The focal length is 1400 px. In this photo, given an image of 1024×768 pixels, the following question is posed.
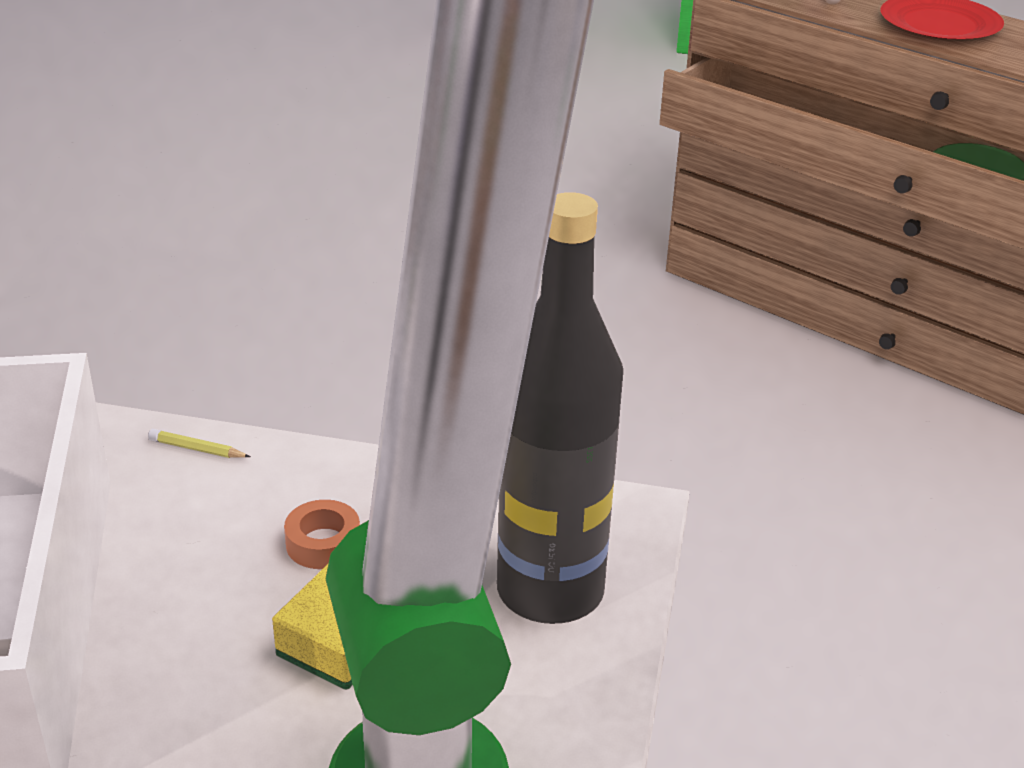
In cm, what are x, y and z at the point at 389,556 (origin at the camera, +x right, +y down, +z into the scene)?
(-6.0, 8.4, 68.3)

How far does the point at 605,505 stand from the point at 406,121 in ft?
7.555

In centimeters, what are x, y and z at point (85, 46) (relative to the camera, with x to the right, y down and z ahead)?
(-103.3, -81.7, 339.7)

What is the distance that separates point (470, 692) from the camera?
0.718 meters

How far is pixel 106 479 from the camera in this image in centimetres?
104.5

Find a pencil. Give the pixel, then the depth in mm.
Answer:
[194,444], 1091 mm

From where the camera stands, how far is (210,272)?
2565mm

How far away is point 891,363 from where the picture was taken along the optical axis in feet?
7.805

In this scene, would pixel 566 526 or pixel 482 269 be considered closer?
pixel 482 269

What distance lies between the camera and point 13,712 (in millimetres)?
769

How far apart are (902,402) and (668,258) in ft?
1.735

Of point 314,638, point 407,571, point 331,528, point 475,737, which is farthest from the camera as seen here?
point 331,528

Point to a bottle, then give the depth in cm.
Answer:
(562, 438), 86.1 cm

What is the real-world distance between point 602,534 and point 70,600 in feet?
1.125

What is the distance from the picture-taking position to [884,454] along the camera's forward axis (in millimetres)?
2176

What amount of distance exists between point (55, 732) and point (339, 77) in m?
2.637

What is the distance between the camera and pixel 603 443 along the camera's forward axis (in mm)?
877

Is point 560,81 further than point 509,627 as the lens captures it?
No

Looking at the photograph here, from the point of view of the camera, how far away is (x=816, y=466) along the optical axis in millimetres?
2148
